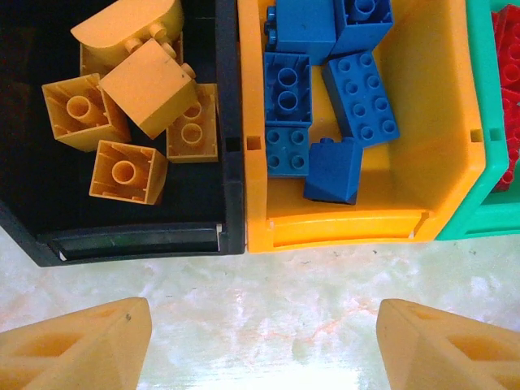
<question>Which way must the camera pan, left or right, for the blue brick near (x=353, y=81) to arrive at the middle of the frame?</question>
<answer>right</answer>
<question>Viewing the camera frame correctly, on which side of the gripper is the blue brick near (x=353, y=81), right or left?</question>
<answer>right</answer>
